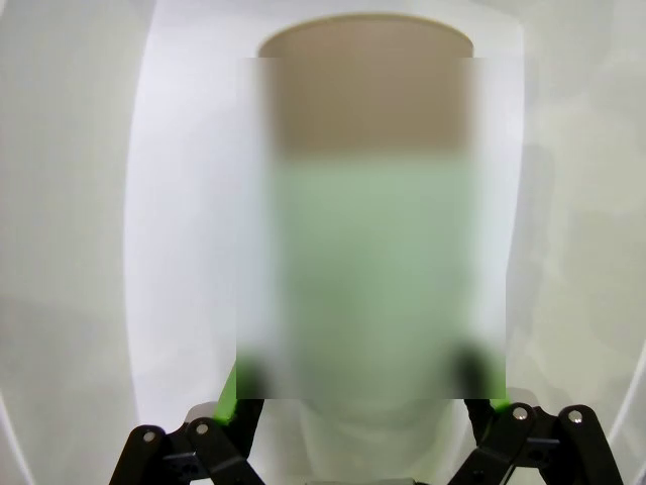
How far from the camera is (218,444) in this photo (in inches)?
3.36

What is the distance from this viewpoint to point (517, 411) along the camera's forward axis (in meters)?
0.087

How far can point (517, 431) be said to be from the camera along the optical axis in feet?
0.263

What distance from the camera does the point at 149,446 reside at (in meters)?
0.080

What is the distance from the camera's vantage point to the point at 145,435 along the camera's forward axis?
0.278 feet

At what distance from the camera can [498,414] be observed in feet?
0.295

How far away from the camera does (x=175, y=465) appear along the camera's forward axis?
8.5 centimetres

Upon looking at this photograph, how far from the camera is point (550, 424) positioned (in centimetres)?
8.2
